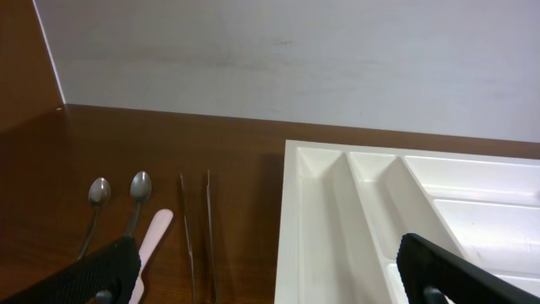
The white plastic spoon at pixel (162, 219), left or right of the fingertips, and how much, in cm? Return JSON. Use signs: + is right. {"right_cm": -13.3}
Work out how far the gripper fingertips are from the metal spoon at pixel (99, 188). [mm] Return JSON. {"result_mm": 350}
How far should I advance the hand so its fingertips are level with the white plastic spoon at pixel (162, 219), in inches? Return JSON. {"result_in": 7.6}
